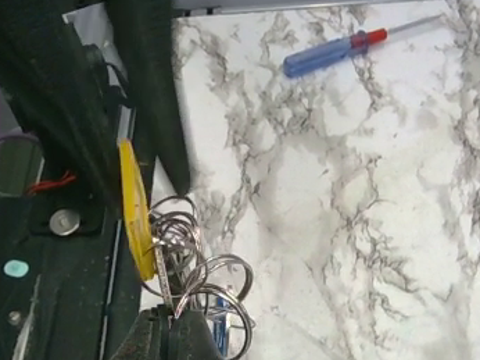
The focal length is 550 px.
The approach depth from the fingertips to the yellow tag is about 2.5 cm.
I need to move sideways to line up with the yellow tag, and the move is 1.2 cm left.
